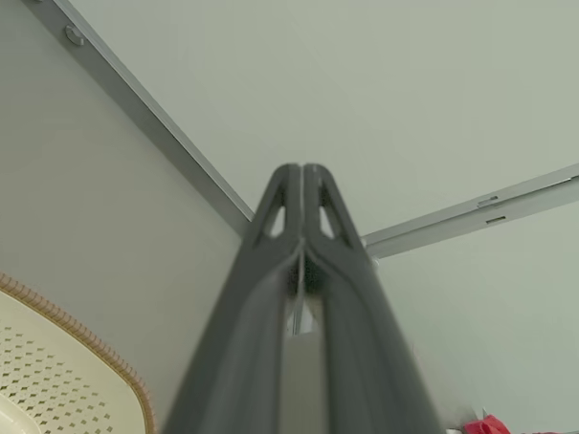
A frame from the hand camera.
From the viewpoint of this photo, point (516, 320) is 1058mm away.
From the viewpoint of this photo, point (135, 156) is 772mm away.
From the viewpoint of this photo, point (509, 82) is 667mm away.
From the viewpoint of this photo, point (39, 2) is 684mm away.
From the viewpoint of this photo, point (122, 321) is 652mm away.
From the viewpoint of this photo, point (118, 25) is 648mm away.
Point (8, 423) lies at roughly 475mm from the camera.
